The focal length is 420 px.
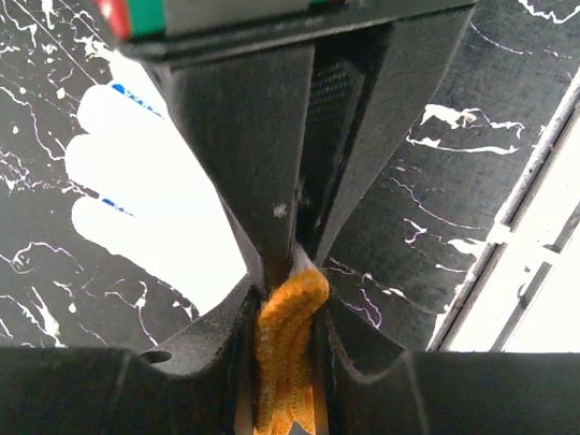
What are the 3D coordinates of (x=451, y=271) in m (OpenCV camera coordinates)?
(0.069, 0.023, 0.180)

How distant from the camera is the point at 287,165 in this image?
0.07 meters

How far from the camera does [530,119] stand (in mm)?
167

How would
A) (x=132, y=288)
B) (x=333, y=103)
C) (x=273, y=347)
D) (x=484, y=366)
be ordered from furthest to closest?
(x=132, y=288) → (x=273, y=347) → (x=333, y=103) → (x=484, y=366)

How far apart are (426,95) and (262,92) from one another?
38 millimetres

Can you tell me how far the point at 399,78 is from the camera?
0.07m

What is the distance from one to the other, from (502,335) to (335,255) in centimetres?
7.8

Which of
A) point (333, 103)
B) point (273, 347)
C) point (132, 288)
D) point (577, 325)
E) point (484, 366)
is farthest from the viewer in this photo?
point (132, 288)

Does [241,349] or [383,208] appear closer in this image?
[241,349]

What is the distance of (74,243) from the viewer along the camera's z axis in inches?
10.43

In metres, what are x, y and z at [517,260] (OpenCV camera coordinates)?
(0.093, 0.018, 0.171)

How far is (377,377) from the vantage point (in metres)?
0.04

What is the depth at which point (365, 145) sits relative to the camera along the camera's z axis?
0.08 metres

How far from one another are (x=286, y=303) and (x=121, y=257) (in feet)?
0.59

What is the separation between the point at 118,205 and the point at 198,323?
0.18 m

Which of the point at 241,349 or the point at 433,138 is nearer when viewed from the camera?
the point at 241,349

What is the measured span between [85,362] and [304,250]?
75mm

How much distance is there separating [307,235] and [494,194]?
107mm

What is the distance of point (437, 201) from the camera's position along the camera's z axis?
0.594 ft

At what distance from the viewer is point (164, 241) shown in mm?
237

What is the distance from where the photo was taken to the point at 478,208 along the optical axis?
6.89 inches

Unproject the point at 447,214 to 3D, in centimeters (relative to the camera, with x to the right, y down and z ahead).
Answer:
(6.7, -0.1, 18.0)

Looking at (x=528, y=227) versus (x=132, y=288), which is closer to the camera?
(x=528, y=227)
